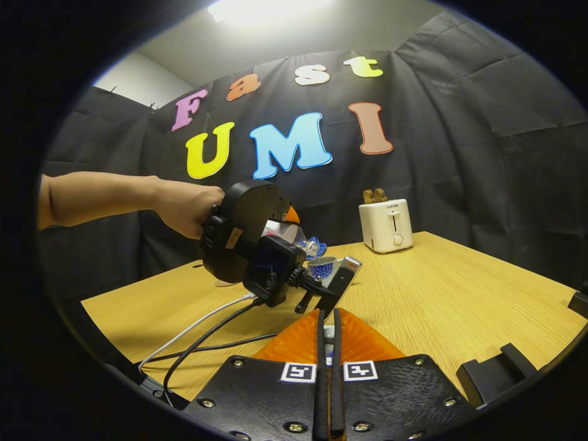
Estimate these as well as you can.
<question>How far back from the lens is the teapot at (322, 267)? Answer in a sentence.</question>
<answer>It's 0.344 m away.</answer>
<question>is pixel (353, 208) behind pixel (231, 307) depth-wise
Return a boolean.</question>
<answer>True</answer>
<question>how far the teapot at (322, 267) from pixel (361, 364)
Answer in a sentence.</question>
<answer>They're about 0.289 m apart.</answer>
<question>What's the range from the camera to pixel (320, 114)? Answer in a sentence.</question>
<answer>I'd estimate 0.775 m.</answer>
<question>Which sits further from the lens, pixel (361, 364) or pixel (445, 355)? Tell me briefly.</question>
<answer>Farther: pixel (445, 355)</answer>
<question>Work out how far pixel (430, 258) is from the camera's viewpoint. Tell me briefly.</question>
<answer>0.368 m or so.</answer>
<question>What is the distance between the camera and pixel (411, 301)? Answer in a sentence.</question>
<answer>I'd estimate 0.224 m.</answer>
